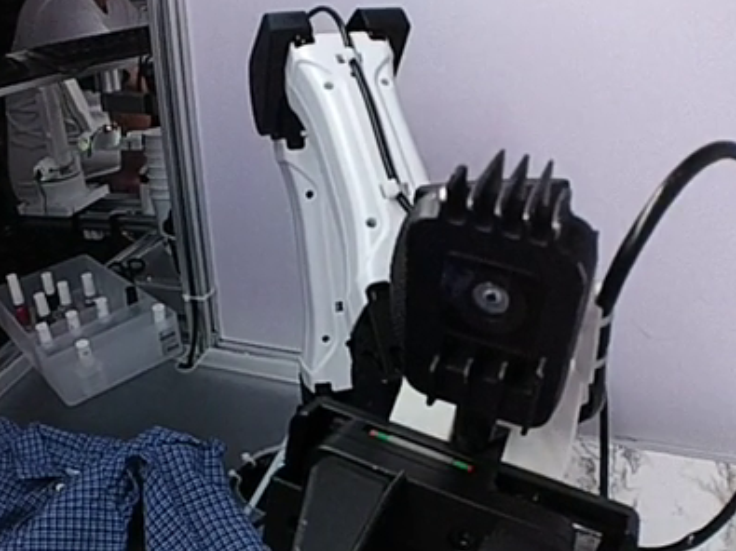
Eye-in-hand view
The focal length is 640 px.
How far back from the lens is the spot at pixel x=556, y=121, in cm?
61.0cm.
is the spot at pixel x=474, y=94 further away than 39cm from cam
Yep.
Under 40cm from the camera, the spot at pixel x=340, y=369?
Nope.
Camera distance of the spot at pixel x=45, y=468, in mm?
547mm.
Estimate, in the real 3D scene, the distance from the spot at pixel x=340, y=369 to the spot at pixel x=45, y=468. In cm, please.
31.9cm.
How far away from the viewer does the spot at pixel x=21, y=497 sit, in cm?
50.3cm.
